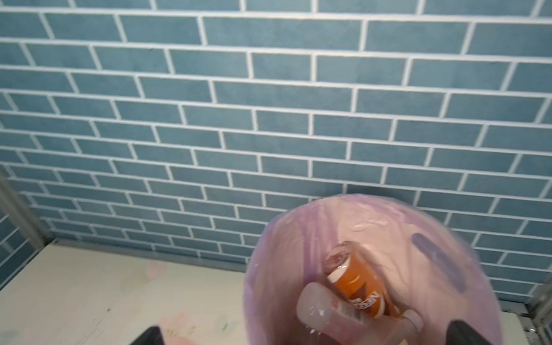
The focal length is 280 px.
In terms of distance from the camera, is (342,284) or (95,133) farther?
(95,133)

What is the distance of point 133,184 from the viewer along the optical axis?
2.048 feet

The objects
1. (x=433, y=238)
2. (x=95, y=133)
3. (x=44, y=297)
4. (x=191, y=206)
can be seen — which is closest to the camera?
(x=433, y=238)

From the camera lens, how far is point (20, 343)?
23.35 inches

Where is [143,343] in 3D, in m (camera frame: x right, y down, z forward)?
(-0.039, 0.048, 0.087)

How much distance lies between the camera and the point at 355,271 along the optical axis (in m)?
0.404

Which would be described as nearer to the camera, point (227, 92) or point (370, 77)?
point (370, 77)

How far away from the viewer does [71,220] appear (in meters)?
0.752

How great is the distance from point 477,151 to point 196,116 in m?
0.444

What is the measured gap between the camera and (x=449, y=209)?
18.67 inches

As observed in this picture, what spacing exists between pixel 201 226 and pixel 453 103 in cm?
54.1

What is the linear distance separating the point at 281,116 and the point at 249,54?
3.85 inches

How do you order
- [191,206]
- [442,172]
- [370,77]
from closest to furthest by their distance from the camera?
1. [370,77]
2. [442,172]
3. [191,206]

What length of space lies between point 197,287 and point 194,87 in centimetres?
42.7

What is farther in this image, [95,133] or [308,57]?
[95,133]

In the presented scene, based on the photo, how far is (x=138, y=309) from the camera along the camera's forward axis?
0.630 metres

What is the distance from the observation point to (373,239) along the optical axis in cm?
42.4

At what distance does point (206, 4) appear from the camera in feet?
1.221

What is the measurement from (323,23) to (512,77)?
0.814 feet

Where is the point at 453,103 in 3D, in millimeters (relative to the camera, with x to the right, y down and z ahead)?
(248, -90, 375)

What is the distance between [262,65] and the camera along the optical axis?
40.4cm

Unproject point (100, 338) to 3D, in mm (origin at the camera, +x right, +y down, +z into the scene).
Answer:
(-345, 306, 588)

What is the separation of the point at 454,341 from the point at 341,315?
0.357 meters
